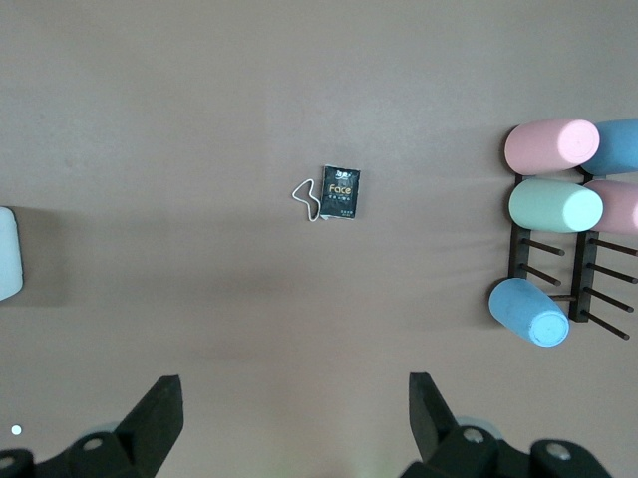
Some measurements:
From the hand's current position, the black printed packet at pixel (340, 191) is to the right.
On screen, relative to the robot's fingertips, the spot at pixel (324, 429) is lower.
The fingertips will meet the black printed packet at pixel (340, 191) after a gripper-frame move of 1.7 inches to the right, 3.3 inches up and 16.4 inches forward.
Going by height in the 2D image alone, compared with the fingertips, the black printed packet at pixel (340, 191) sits higher.
